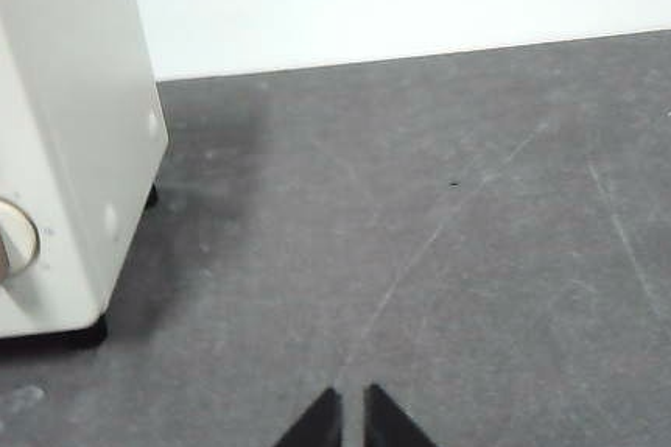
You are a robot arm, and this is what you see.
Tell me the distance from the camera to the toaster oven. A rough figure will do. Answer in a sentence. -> The range from the camera to the toaster oven is 0.26 m.
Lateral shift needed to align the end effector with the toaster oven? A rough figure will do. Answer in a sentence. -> I need to move sideways to line up with the toaster oven, and the move is 0.13 m left.
